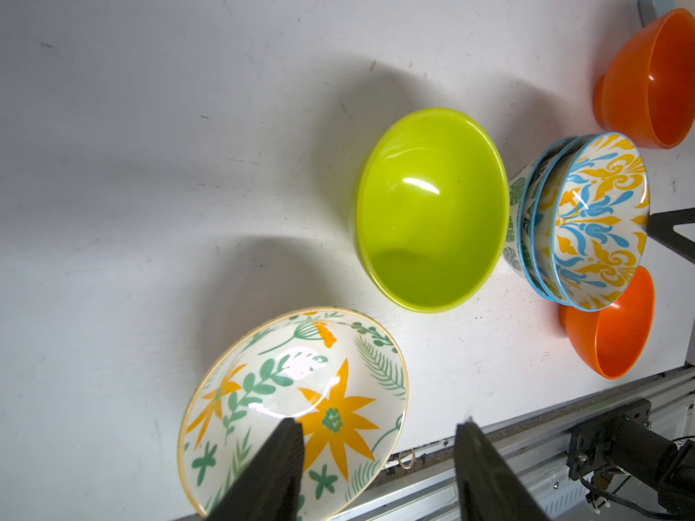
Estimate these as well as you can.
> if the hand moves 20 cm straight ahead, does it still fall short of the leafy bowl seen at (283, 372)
no
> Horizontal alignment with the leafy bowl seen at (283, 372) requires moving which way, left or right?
left
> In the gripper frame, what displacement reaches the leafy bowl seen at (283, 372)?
left by 6.5 cm, down by 6.0 cm, forward by 8.3 cm
